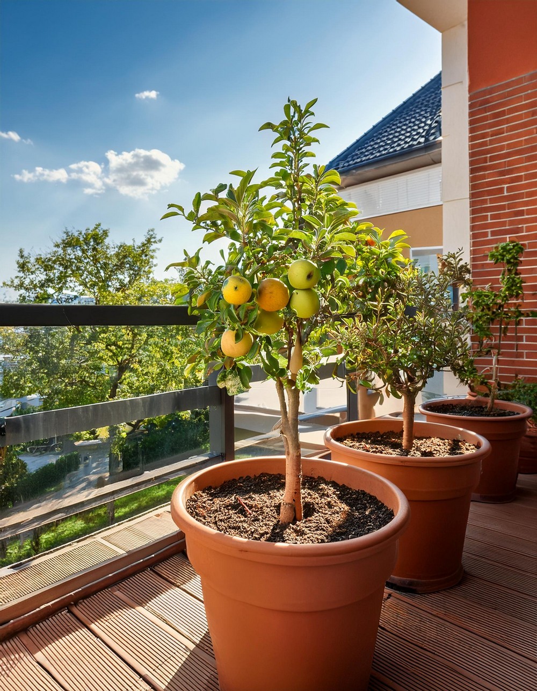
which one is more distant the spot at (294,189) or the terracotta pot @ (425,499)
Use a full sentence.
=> For the spot at (294,189) versus the terracotta pot @ (425,499), the deeper object is the terracotta pot @ (425,499).
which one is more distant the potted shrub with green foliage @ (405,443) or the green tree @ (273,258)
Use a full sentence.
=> For the potted shrub with green foliage @ (405,443) versus the green tree @ (273,258), the deeper object is the potted shrub with green foliage.
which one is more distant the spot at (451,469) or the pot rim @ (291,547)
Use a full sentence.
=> For the spot at (451,469) versus the pot rim @ (291,547), the deeper object is the spot at (451,469).
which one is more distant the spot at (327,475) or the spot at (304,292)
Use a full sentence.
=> For the spot at (327,475) versus the spot at (304,292), the deeper object is the spot at (327,475).
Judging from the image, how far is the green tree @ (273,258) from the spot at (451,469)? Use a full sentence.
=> The Euclidean distance from the green tree @ (273,258) to the spot at (451,469) measures 71.6 cm.
